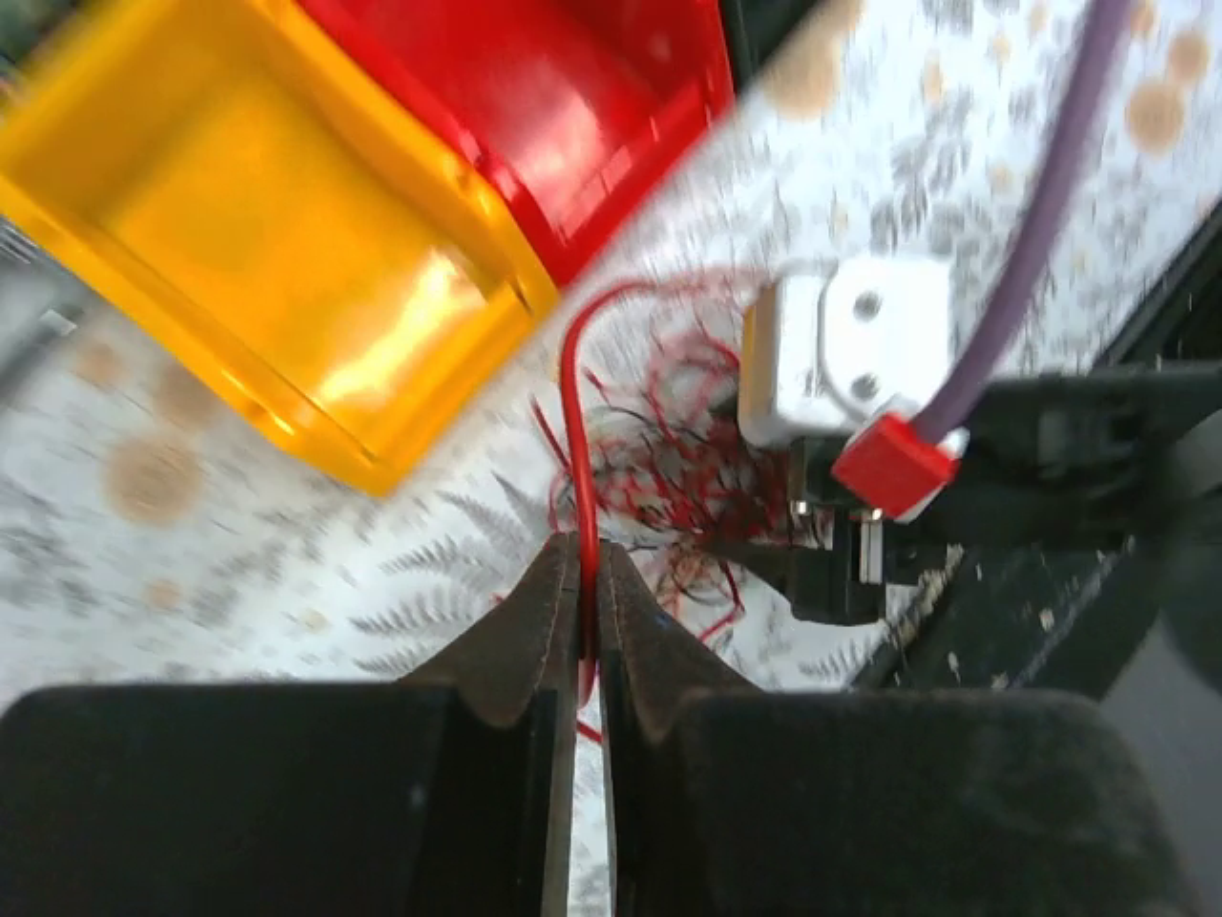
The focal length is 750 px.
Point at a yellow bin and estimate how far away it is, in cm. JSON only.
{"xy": [201, 153], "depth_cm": 32.4}
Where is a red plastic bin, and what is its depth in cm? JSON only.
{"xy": [575, 100], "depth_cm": 35.4}
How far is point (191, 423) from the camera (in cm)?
33.3
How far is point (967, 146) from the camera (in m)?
0.40
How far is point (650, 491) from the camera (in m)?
0.38
